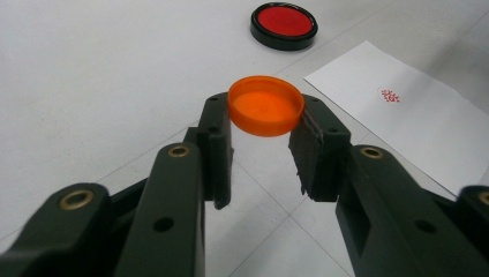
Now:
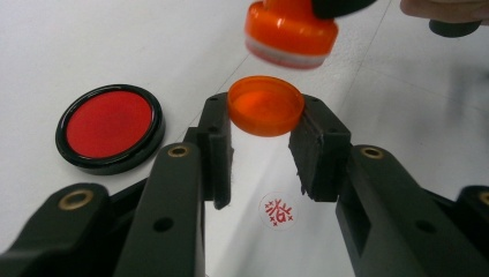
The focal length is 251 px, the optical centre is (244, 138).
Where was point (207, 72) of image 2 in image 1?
[341, 16]
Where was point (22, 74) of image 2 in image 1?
out of view
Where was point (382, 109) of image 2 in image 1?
[472, 68]
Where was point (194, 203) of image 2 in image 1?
on the gripper
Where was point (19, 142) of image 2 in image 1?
[221, 20]
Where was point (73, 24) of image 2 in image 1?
out of view
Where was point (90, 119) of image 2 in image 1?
[271, 16]
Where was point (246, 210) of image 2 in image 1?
[368, 90]
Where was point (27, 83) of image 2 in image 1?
out of view
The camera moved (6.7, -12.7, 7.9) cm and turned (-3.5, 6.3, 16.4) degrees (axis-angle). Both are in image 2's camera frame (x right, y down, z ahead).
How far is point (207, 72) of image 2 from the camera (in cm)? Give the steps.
Match in image 1: (341, 16)
Lens distortion: small
Corrected for the turn = (341, 16) rotated by (3.5, -6.3, -16.4) degrees = (273, -19)
Disparity in y = -19 - 72 = -91 px
Pixels from centre = -19 - 138 = -157 px
Depth = (focal length * move down - pixels from centre * move ahead) / disparity = (251 * (-12.7) - (-157) * 7.9) / (-91) = (-3187.7 - (-1240.3)) / (-91) = -1947.4 / (-91) = 21.4 cm
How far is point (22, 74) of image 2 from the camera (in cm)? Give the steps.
Match in image 1: out of view, so can't triangulate
Depth ~ 20.7 cm
